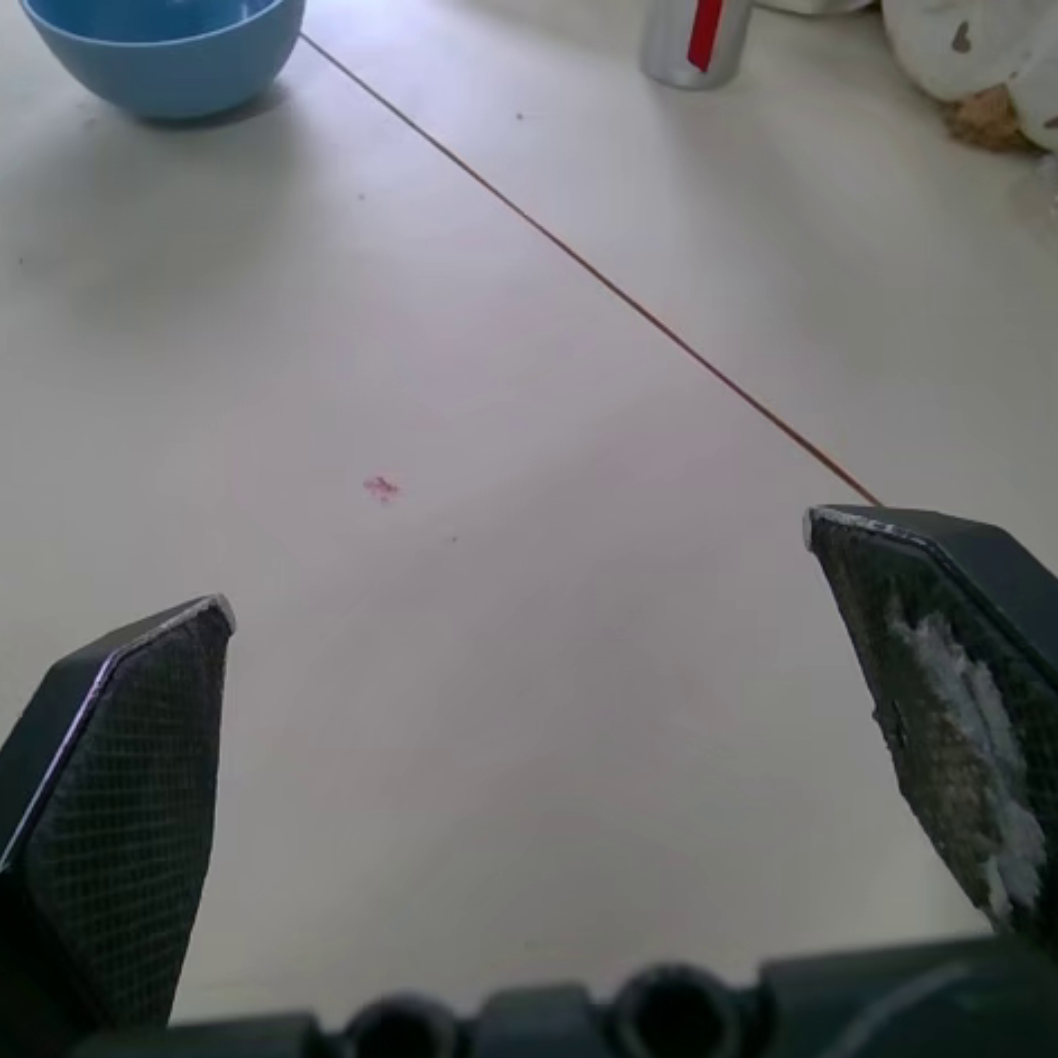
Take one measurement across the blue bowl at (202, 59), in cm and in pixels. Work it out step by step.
Actual span: about 9.9 cm
Endpoints: (59, 59), (285, 59)
Apparent span = 285 - 59 = 226 px
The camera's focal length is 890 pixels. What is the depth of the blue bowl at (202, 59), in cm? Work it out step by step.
Depth = focal length * actual span / apparent span = 890 * 9.9 / 226 = 39.0 cm
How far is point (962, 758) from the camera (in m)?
0.072
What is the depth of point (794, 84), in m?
0.421
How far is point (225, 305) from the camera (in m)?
0.326
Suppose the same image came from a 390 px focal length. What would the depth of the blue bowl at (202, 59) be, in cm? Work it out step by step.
Depth = focal length * actual span / apparent span = 390 * 9.9 / 226 = 17.1 cm
